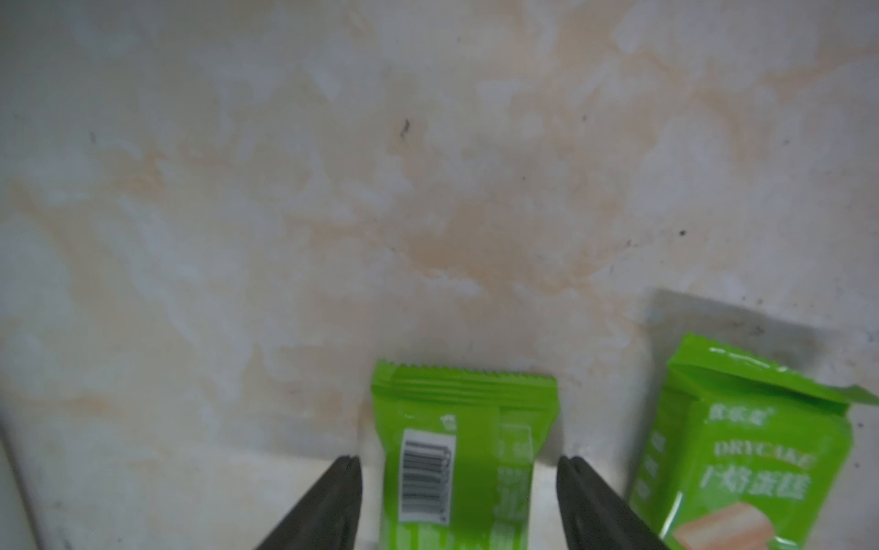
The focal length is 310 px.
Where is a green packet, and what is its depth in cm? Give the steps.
Pixel: (462, 425)
Edges: (386, 455), (536, 455)
Size in the image = 536 − 386 = 150 px
True size ≈ 4.1 cm
Depth = focal length × true size / size in the image = 310 × 4.1 / 150 = 8.5 cm
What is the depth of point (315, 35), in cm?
7.8
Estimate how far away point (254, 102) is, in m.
0.081
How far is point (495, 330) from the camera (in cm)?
9.0
